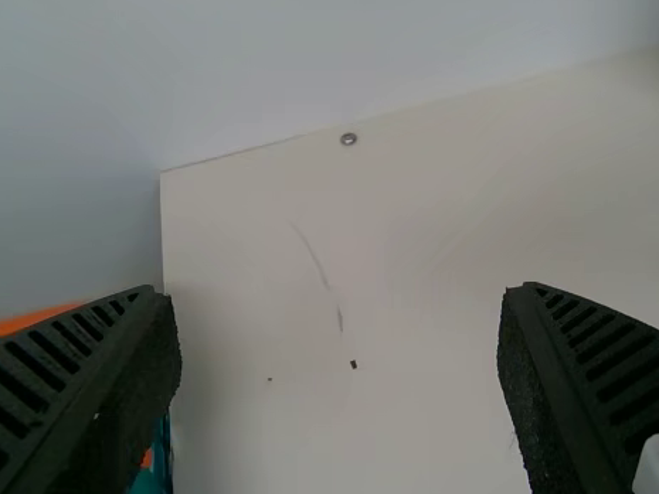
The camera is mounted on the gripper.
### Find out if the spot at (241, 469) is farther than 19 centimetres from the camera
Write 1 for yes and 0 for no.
1

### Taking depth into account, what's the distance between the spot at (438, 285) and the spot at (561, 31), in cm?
25.3 centimetres

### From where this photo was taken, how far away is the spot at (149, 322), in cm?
10.9 centimetres

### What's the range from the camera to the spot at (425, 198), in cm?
44.2 centimetres

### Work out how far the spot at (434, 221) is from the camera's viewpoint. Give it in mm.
428 millimetres

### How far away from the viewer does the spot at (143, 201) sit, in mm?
535 millimetres

